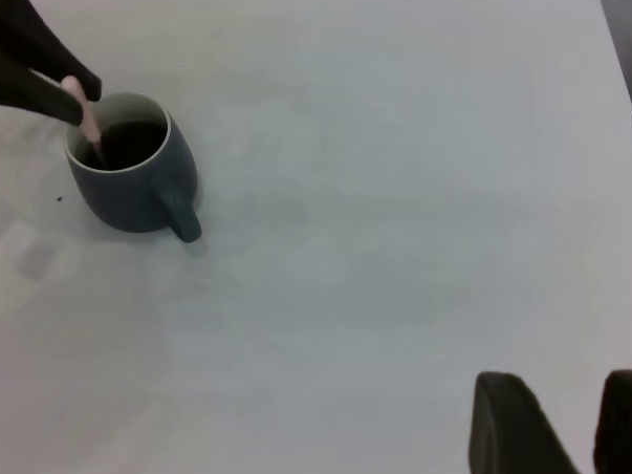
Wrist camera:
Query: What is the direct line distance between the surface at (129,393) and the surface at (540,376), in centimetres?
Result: Approx. 30.7 centimetres.
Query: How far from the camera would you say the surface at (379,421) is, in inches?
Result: Approx. 18.4 inches.
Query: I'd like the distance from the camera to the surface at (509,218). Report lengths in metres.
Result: Approx. 0.558 metres.
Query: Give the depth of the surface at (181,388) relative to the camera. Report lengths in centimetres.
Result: Approx. 47.4 centimetres.
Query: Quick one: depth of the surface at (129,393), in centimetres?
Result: Approx. 47.0 centimetres.
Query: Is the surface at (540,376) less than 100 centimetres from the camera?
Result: Yes.
